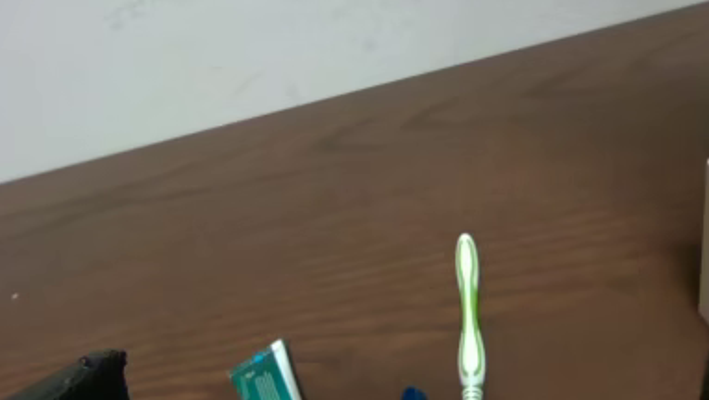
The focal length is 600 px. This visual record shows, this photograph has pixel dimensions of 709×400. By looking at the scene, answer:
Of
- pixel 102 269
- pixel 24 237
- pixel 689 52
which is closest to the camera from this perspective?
pixel 102 269

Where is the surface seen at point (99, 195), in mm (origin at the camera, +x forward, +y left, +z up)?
(583, 237, 5)

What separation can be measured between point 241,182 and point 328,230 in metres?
0.126

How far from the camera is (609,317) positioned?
1.006 ft

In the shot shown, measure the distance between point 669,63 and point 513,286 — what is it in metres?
0.297

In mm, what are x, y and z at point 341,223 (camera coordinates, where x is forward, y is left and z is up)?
(441, 8, -16)

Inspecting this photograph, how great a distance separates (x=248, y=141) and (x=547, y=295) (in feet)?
1.158

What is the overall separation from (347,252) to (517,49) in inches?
12.85

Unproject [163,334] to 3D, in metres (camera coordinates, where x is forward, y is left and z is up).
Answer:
(0.395, 0.119, -0.084)

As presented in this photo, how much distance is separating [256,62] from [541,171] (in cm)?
31.5

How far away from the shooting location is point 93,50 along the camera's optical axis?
0.589 meters

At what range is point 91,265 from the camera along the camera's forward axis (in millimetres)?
485

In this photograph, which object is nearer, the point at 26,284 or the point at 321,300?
the point at 321,300

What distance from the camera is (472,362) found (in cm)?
29.4

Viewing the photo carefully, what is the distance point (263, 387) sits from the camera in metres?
0.318

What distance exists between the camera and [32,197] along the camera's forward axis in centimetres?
61.6

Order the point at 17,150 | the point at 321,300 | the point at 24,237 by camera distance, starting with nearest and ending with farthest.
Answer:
the point at 321,300 < the point at 24,237 < the point at 17,150

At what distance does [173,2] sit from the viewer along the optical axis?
567 millimetres

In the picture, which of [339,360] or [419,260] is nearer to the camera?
[339,360]

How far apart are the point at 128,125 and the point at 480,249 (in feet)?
1.370

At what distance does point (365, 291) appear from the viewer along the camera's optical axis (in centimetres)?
37.5

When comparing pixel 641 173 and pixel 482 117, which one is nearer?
pixel 641 173

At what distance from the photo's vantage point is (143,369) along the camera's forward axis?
1.225ft
